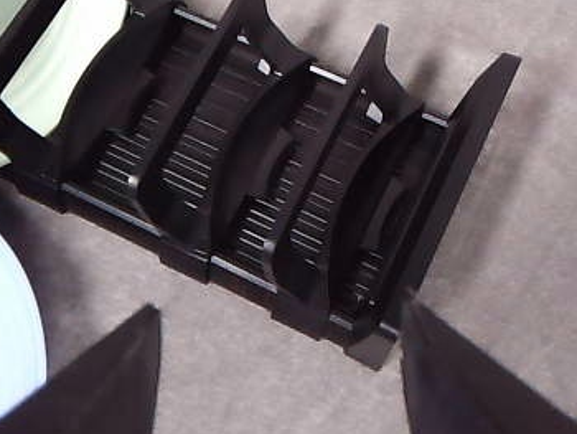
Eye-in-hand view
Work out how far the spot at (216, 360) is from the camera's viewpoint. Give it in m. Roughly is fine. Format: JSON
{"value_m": 0.33}

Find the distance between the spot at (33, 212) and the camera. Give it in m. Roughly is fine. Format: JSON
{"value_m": 0.35}

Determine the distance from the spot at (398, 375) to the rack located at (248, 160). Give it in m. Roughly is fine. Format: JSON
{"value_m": 0.11}

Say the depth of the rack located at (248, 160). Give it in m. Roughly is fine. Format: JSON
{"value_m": 0.33}

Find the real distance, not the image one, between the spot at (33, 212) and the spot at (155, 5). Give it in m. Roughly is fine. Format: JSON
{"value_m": 0.11}

